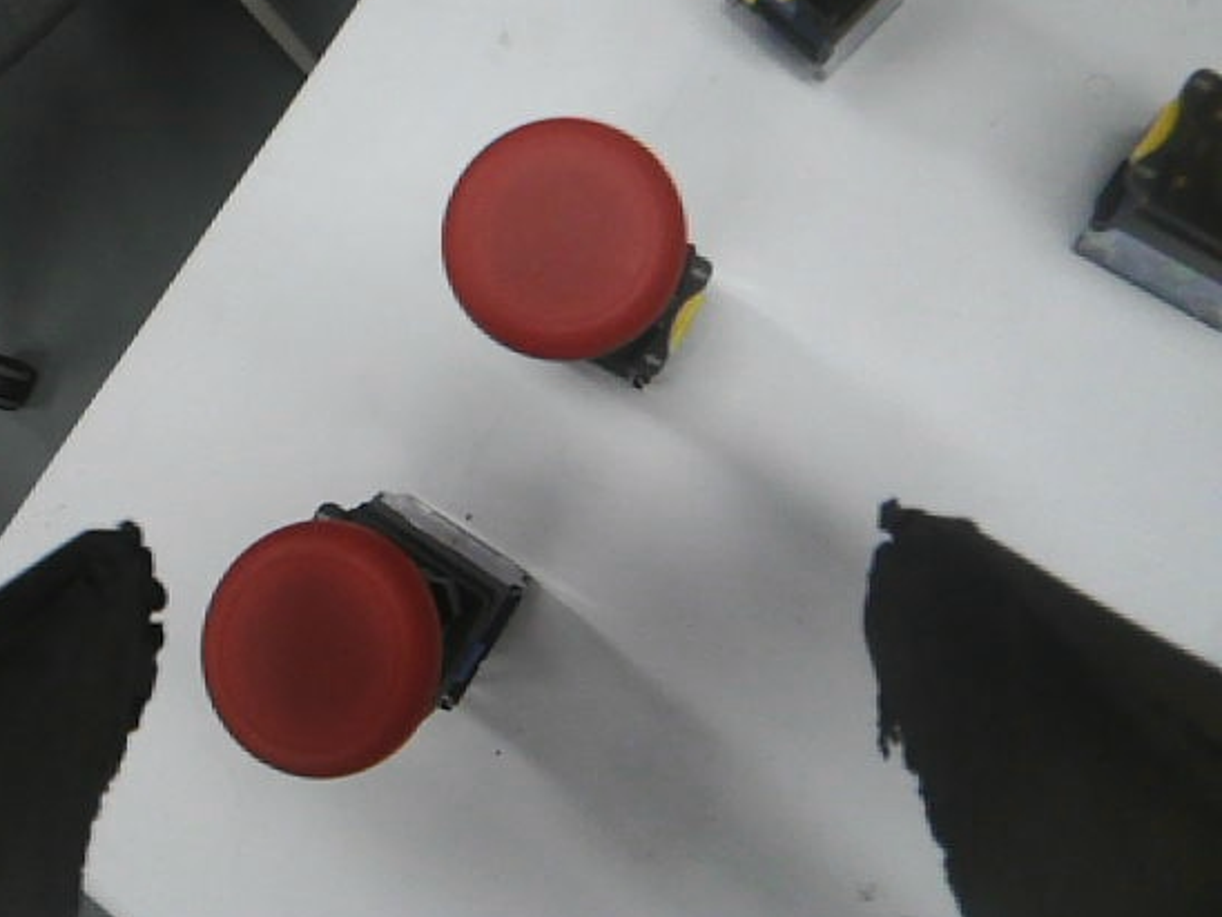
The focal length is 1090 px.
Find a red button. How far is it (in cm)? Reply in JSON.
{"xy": [322, 639], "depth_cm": 16.8}
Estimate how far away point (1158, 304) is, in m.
0.223
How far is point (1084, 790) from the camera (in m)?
0.078
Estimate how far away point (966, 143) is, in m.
0.232
